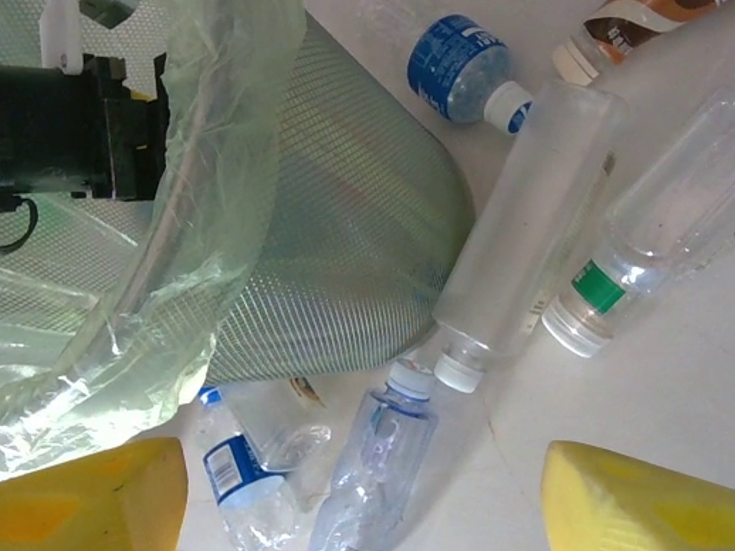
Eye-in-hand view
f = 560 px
Input: I'd like the distance from the camera to the small blue-labelled bottle at [241, 473]. (Unit: centimeters)
It may not be in the frame, in which case answer 'n/a'.
Output: 44.6
Input: What's the depth to the surface at [705, 467], in centimeters?
Output: 32.2
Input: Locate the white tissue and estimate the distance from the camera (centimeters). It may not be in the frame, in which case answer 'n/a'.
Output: n/a
